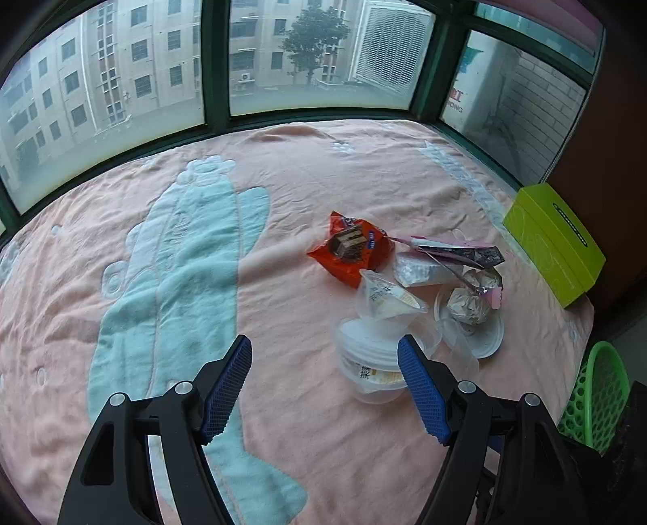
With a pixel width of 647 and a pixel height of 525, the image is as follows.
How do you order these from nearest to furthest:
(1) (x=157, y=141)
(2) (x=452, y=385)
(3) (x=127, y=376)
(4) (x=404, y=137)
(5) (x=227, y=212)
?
(2) (x=452, y=385)
(3) (x=127, y=376)
(5) (x=227, y=212)
(1) (x=157, y=141)
(4) (x=404, y=137)

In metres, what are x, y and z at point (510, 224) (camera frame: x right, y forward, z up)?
(0.346, 0.359, 0.093)

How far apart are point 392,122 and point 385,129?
7.9cm

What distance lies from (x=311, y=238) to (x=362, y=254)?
0.222 feet

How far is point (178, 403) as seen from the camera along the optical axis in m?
0.064

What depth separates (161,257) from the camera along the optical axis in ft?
0.818

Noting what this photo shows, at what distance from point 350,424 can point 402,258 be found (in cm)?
16.7

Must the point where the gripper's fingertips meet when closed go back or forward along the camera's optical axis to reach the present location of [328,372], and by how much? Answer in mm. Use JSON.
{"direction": "forward", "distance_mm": 73}

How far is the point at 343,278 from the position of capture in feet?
0.818

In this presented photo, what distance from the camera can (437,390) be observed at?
0.075 meters

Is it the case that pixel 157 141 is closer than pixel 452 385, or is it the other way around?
pixel 452 385

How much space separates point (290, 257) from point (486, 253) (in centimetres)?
20.0

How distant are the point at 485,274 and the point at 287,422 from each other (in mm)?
227

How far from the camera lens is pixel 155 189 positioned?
31.6 cm

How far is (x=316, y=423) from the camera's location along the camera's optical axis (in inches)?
6.98

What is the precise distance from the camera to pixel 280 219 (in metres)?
0.301

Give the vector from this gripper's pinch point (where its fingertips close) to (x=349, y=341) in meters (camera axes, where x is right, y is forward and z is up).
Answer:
(0.020, 0.053, -0.015)

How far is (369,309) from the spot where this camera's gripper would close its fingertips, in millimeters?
74

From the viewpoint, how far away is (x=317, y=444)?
16.6 cm

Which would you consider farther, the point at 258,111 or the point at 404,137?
the point at 404,137

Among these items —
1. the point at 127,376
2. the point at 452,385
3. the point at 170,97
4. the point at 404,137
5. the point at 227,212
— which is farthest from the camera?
the point at 404,137

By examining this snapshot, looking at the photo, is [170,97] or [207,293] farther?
[170,97]

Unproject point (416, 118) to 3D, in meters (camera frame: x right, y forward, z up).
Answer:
(0.301, 0.645, 0.506)

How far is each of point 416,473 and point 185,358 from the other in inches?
9.04

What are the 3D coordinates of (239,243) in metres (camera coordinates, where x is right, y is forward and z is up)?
(-0.095, 0.273, 0.037)

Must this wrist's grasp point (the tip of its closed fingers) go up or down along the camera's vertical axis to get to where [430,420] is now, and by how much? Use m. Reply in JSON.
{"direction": "down", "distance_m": 0.018}

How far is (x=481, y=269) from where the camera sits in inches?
8.49
